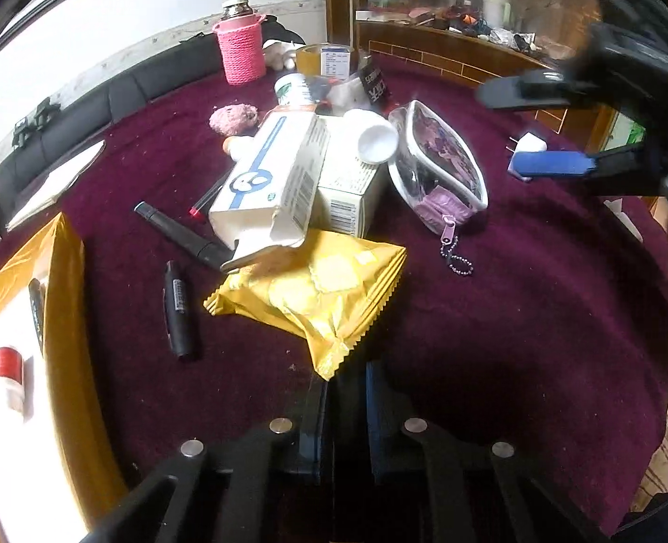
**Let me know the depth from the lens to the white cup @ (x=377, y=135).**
approximately 0.145 m

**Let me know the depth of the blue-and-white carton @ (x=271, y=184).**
approximately 0.124 m

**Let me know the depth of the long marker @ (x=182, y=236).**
approximately 0.177 m

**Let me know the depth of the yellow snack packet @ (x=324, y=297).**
approximately 0.114 m

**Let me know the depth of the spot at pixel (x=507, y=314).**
approximately 0.140 m

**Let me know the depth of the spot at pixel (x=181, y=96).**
approximately 0.458 m

